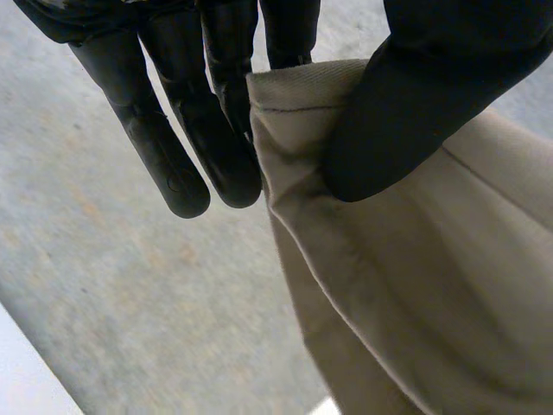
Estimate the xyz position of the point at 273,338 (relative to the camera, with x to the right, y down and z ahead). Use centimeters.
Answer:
(-0.8, 25.9, 68.5)

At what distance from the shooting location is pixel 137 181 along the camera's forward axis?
0.675m

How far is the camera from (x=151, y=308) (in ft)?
2.154

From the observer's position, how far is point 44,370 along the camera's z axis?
2.004ft

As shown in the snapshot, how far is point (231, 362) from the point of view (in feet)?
2.192

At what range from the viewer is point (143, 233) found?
66.8 cm

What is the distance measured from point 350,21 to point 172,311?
74.8cm

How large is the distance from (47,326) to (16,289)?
89 mm

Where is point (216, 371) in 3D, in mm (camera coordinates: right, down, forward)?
(-119, 316, 662)

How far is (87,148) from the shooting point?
666mm

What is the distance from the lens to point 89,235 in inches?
25.68

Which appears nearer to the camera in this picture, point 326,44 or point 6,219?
point 6,219

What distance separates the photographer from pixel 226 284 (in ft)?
2.238

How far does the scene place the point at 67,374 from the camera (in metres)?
0.624

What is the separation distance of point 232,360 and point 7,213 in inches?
20.13

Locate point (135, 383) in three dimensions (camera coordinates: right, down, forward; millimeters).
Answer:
(-270, 329, 639)

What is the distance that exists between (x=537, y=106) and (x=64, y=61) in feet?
3.544

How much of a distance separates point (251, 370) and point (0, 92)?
0.731 meters

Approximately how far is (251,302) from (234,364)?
0.409ft
